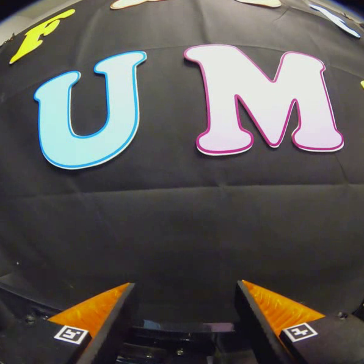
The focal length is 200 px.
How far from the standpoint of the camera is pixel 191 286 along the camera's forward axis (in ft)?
1.458

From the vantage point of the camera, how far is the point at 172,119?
390 mm

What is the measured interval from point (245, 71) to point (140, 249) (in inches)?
20.73

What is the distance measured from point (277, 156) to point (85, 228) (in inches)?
19.08

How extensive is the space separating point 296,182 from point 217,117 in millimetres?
231

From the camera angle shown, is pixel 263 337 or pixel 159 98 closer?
pixel 263 337

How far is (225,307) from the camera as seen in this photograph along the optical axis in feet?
1.461

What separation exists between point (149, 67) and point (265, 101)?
26.3 cm

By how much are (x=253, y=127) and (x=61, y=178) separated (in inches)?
18.07

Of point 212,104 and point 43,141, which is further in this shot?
point 43,141

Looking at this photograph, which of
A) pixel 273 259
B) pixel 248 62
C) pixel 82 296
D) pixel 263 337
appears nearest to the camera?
pixel 263 337

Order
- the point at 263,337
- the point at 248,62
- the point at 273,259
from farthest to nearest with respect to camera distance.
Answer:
the point at 273,259
the point at 248,62
the point at 263,337

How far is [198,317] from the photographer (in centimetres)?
46.1

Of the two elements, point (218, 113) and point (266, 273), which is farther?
point (266, 273)

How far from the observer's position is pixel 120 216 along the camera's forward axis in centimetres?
43.4

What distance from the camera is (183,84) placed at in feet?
1.235

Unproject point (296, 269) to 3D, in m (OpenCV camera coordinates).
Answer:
(0.298, 0.251, 0.408)

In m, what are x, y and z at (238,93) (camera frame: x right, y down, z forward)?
(0.112, -0.215, 0.369)

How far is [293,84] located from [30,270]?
1.042 metres

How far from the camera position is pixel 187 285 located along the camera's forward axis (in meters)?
0.446

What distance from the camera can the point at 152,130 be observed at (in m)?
0.398

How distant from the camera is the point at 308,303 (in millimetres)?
418

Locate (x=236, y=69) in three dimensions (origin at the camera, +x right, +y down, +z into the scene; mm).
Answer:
(112, -287, 359)
